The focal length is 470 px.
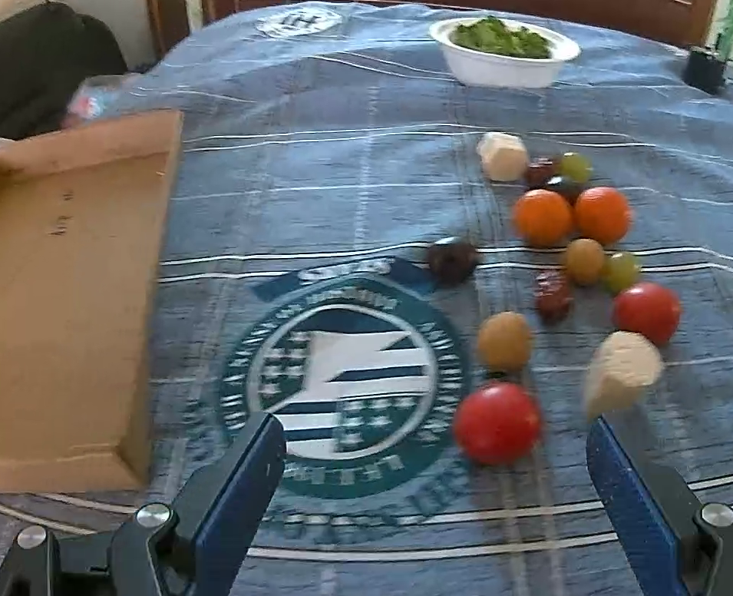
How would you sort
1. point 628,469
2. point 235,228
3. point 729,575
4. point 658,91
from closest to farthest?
point 729,575 < point 628,469 < point 235,228 < point 658,91

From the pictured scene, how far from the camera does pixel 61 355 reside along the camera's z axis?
0.219 m

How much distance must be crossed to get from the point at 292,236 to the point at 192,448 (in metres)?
0.141

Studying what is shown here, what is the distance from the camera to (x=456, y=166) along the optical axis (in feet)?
1.079

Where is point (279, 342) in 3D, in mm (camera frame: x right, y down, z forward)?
(-43, 22, 228)

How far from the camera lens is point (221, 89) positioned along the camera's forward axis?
0.412 m

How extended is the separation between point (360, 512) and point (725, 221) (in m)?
0.322

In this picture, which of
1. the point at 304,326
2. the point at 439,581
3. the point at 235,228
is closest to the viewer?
the point at 439,581

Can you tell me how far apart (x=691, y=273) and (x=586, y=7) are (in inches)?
29.02

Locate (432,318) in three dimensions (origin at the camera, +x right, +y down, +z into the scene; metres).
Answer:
(0.033, 0.010, 0.233)

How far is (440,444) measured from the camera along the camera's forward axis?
0.187 m

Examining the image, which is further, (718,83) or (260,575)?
(718,83)

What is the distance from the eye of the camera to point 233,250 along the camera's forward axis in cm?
27.9

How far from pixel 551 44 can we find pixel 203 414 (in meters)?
0.469

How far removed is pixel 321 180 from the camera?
323 millimetres

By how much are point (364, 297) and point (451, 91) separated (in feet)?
0.857

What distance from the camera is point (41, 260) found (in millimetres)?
270

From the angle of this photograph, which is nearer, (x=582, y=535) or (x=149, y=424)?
(x=582, y=535)

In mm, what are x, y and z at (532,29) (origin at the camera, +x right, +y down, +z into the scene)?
(173, -298, 439)

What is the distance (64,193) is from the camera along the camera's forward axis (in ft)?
1.067

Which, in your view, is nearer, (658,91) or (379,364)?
(379,364)

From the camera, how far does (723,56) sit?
1.429ft

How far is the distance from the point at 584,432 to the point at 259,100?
389mm
